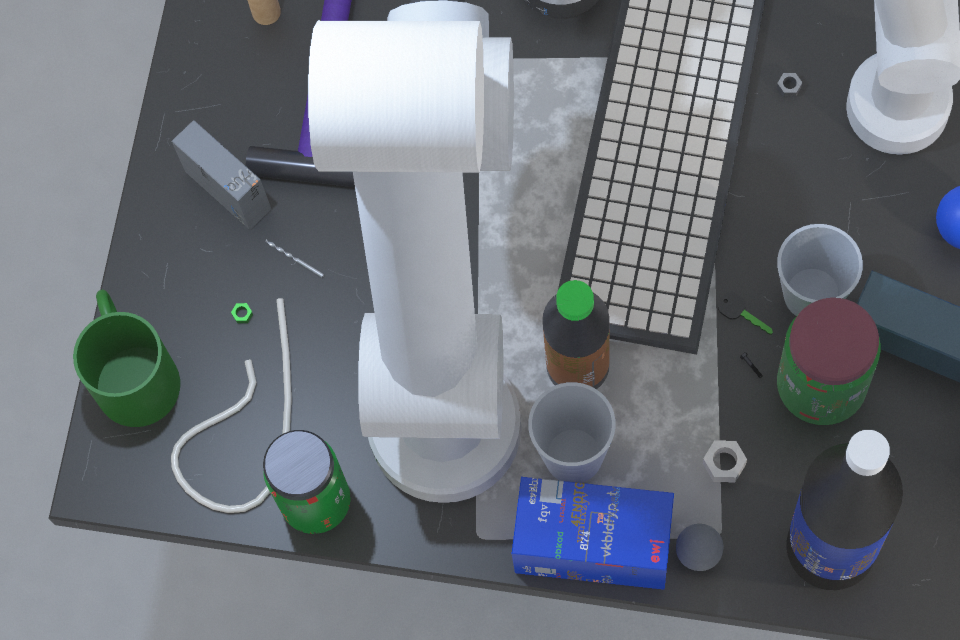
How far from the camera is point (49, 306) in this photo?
10.113ft

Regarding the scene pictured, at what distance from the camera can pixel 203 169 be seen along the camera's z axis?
2.029m

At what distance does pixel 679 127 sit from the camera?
2075mm

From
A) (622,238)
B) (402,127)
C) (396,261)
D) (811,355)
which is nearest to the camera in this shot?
(402,127)

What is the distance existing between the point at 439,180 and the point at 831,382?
0.456m

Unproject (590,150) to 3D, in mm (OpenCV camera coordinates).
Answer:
(99, -152, 2076)

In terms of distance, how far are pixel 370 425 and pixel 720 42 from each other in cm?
52.5

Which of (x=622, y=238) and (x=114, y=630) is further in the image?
(x=114, y=630)

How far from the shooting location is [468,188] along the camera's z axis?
2087mm

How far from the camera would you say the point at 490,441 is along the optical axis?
1.971 meters

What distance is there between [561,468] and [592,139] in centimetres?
32.9

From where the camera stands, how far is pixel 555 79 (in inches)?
83.29

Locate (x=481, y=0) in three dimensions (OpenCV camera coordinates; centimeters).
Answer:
(0.1, -29.6, 214.7)

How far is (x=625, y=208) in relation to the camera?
205.3 centimetres

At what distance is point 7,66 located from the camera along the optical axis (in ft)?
10.502

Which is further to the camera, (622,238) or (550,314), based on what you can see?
(622,238)

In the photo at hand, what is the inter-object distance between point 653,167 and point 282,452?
43.7cm
